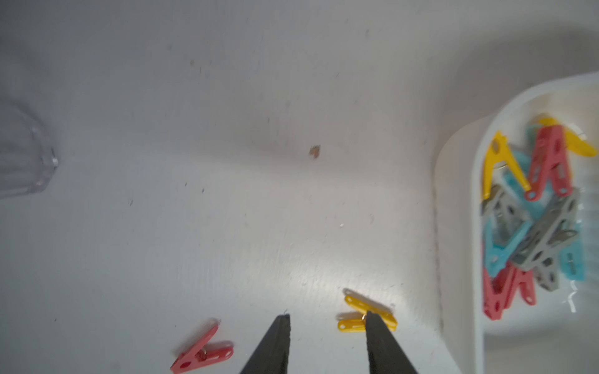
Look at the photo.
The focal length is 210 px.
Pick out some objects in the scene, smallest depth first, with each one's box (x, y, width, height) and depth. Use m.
1. yellow clothespin: [483, 131, 48, 69]; 0.181 m
2. gray clothespin: [482, 185, 48, 61]; 0.189 m
3. blue clothespin: [504, 150, 49, 71]; 0.192 m
4. blue clothespin: [484, 220, 48, 57]; 0.195 m
5. red clothespin: [494, 261, 42, 48]; 0.199 m
6. red clothespin: [483, 266, 24, 54]; 0.202 m
7. yellow clothespin: [338, 295, 59, 37]; 0.205 m
8. red clothespin: [170, 325, 63, 49]; 0.206 m

